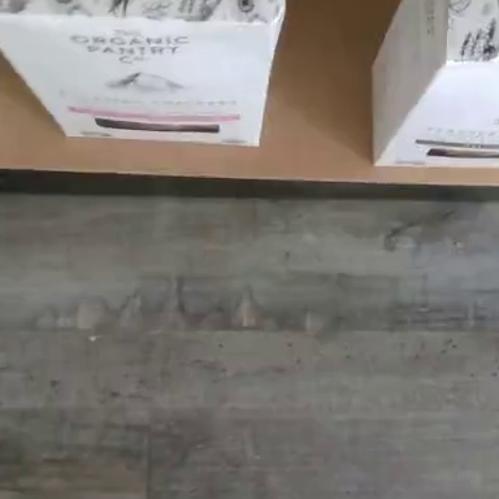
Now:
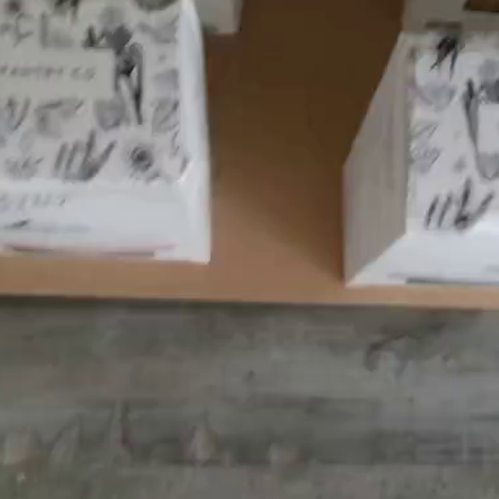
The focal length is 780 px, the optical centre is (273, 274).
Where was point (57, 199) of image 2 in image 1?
[172, 44]
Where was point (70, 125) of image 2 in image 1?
out of view
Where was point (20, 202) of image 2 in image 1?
[143, 46]
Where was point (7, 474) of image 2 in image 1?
[81, 337]
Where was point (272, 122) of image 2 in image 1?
[312, 27]
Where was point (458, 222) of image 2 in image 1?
[485, 51]
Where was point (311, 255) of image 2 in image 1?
[345, 140]
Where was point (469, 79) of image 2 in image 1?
out of view
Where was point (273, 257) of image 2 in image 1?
[313, 142]
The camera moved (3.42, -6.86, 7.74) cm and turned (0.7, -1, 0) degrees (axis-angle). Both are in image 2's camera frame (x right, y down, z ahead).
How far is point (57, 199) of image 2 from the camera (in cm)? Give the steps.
Same point in image 1: (172, 44)
Lens distortion: small
Without the rotation = (172, 44) rotated by (-0.7, 1, 0) degrees = (186, 55)
Shift in y = 55 - 199 = -144 px
Pixels from centre = 55 - 274 = -219 px
Depth = (focal length * move down - pixels from centre * move ahead) / shift = (780 * (-6.86) - (-219) * 7.74) / (-144) = (-5350.8 - (-1695.06)) / (-144) = -3655.74 / (-144) = 25.4 cm
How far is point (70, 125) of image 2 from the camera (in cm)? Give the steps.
Same point in image 1: out of view, so can't triangulate
Depth by eye ≈ 23.5 cm
